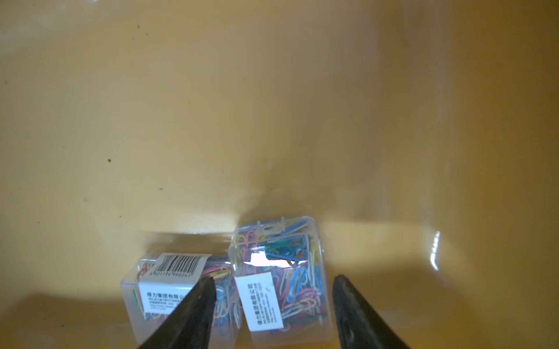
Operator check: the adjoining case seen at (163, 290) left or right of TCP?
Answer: left
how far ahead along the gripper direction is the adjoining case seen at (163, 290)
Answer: 0.4in
